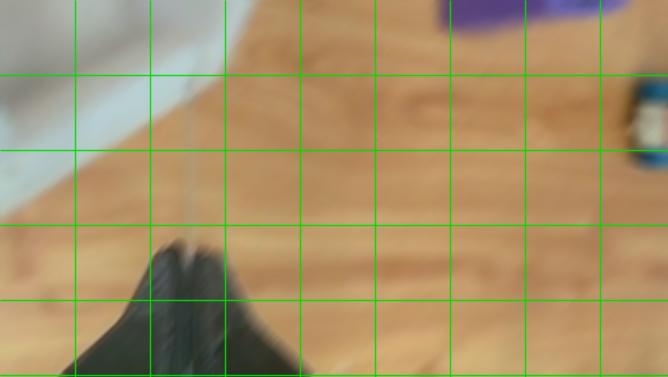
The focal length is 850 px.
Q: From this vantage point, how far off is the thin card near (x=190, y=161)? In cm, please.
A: 38.3 centimeters
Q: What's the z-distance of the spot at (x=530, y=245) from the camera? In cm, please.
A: 58.7 centimeters
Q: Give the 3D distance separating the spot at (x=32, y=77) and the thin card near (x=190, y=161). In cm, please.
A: 8.6 centimeters
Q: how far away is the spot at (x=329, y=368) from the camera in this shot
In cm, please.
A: 47.2 centimeters
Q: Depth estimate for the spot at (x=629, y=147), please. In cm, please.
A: 65.8 centimeters
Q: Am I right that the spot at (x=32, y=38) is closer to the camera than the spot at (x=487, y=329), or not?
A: Yes
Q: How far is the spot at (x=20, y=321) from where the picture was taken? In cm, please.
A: 33.9 centimeters
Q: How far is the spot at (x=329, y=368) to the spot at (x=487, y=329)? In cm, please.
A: 13.8 centimeters
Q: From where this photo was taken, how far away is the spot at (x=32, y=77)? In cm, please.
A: 32.7 centimeters
